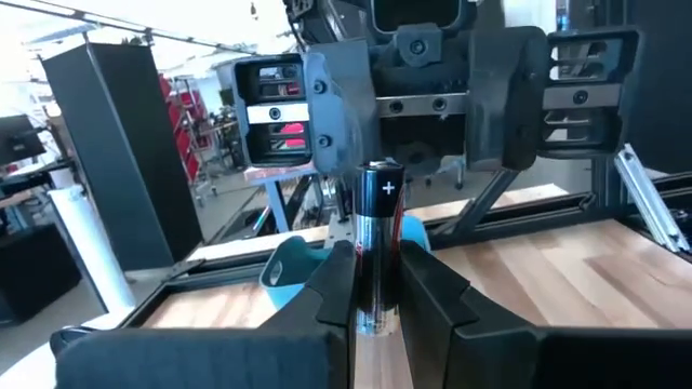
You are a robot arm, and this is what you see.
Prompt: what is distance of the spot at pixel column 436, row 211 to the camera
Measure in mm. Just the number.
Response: 683

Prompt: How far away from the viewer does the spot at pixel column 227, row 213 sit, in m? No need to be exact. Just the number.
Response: 3.96

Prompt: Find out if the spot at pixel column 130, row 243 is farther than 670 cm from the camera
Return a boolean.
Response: False

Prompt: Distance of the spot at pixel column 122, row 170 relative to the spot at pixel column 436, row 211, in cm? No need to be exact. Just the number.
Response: 280

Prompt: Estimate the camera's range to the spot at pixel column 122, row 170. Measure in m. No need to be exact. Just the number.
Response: 2.70

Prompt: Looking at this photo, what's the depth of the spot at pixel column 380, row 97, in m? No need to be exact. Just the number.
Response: 0.17

